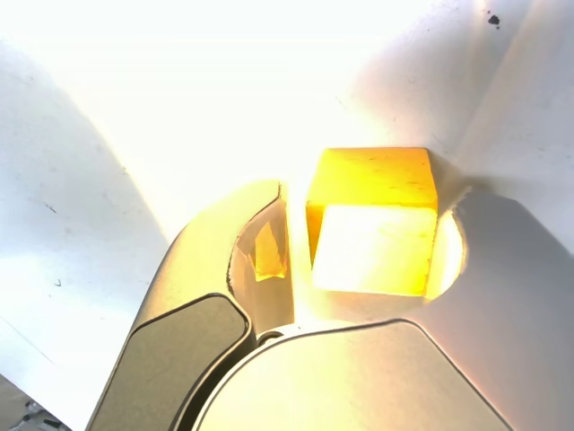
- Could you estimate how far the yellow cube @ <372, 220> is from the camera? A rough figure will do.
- Around 10 cm.
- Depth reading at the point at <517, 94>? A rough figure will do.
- Depth: 11 cm.
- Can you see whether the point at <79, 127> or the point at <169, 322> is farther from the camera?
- The point at <79, 127> is more distant.
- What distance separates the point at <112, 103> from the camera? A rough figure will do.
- The point at <112, 103> sits about 15 cm away.
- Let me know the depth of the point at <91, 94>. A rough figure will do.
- Estimated at 15 cm.
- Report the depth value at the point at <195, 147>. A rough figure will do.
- Estimated at 16 cm.
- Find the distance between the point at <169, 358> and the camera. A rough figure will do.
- I'd say 6 cm.
